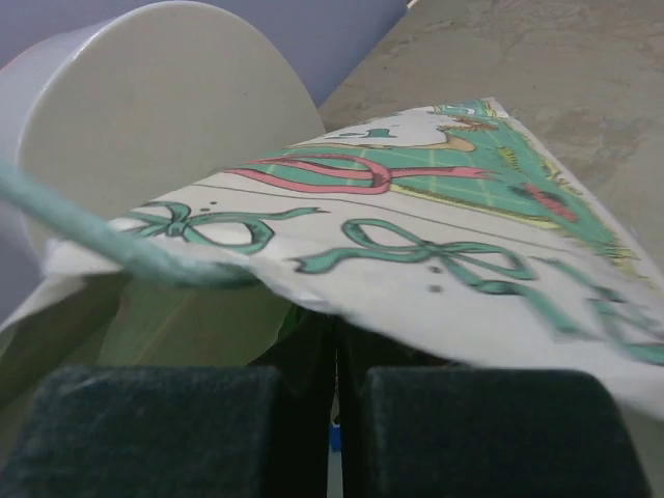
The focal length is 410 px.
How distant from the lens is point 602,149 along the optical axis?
320mm

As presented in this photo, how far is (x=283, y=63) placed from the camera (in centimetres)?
30.4

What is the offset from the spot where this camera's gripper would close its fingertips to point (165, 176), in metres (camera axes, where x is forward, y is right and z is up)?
(0.106, -0.108, 0.065)

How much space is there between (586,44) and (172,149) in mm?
402

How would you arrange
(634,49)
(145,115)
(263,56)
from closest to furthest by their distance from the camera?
1. (145,115)
2. (263,56)
3. (634,49)

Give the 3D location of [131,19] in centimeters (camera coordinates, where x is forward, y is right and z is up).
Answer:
(22.1, -11.4, 13.0)

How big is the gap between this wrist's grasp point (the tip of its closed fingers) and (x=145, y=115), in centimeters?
17.3

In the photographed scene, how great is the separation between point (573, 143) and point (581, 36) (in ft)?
0.50

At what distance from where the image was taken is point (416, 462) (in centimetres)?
3.0

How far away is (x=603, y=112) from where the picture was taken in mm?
340

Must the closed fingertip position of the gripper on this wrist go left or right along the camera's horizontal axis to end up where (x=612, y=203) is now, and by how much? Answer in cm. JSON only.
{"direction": "right", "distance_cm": 19.8}

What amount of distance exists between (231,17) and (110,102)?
99mm

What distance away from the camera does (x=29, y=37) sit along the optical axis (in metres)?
0.38

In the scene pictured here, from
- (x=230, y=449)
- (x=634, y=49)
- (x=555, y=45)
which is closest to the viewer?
(x=230, y=449)

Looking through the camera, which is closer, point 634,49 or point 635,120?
point 635,120

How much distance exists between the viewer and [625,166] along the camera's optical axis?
30.2 cm

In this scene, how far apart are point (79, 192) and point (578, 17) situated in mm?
494

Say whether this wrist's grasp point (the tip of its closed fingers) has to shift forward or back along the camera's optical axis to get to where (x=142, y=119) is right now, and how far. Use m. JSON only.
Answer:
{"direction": "forward", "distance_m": 0.088}

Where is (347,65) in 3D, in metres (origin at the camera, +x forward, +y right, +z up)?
(0.630, 0.013, 0.293)

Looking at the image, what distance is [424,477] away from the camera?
0.03 m

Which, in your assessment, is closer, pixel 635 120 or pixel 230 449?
pixel 230 449

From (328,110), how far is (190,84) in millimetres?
323

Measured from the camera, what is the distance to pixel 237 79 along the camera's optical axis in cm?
27.7

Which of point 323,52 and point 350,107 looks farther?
point 323,52

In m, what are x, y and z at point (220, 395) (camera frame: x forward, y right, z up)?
(0.033, -0.010, -0.012)

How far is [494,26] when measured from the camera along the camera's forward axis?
0.49 meters

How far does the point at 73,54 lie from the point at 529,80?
389 millimetres
